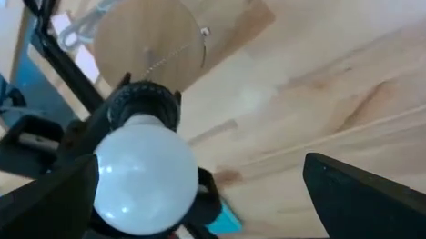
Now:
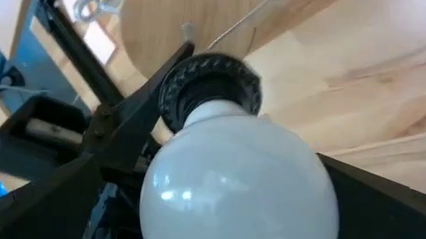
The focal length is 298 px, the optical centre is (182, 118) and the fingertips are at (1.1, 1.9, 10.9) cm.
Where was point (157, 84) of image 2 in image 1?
[108, 103]
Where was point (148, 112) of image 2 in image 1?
[105, 120]
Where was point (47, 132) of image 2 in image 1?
[33, 141]
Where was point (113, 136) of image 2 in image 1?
[79, 142]
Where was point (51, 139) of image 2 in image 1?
[36, 147]
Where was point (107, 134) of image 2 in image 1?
[75, 141]
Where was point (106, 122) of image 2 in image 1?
[76, 132]
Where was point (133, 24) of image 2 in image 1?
[104, 51]
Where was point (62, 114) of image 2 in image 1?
[46, 128]
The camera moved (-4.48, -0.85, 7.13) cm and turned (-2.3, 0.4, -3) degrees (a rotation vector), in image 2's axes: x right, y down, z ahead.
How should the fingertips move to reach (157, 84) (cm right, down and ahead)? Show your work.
Match in image 1: (108, 103)
Lens distortion: small
Without the rotation = (108, 103) rotated by (2.3, -0.4, 3) degrees = (107, 87)
Parallax in x = 107 - 157 = -50 px
Pixels from centre = 107 - 182 = -75 px
Depth = (focal length · move right - pixels from centre · move ahead) / parallax = (298 · (-4.48) - (-75) · 7.13) / (-50) = (-1335.04 - (-534.75)) / (-50) = -800.29 / (-50) = 16.0 cm
Right of the camera = (x - centre x) · depth / focal length = (157 - 182) · 16.0 / 298 = -1.3 cm
Down from the camera = (y - centre y) · depth / focal length = (84 - 118) · 16.0 / 298 = -1.8 cm
From the fingertips = (right, down, depth) - fingertips = (-1.3, -1.8, 16.0) - (1.1, 1.9, 10.9) = (-2.4, -3.7, 5.1) cm
Would closing now pinch that exact spot? no
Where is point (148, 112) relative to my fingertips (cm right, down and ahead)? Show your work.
Match in image 1: (105, 120)
Lens distortion: small
Without the rotation = (105, 120) rotated by (2.3, -0.4, 3) degrees = (103, 104)
Parallax in x = 103 - 148 = -45 px
Pixels from centre = 103 - 182 = -79 px
Depth = (focal length · move right - pixels from centre · move ahead) / parallax = (298 · (-4.48) - (-79) · 7.13) / (-45) = (-1335.04 - (-563.27)) / (-45) = -771.77 / (-45) = 17.2 cm
Right of the camera = (x - centre x) · depth / focal length = (148 - 182) · 17.2 / 298 = -2.0 cm
Down from the camera = (y - centre y) · depth / focal length = (112 - 118) · 17.2 / 298 = -0.3 cm
From the fingertips = (right, down, depth) - fingertips = (-2.0, -0.3, 17.2) - (1.1, 1.9, 10.9) = (-3.1, -2.2, 6.3) cm
Would closing now pinch that exact spot? no
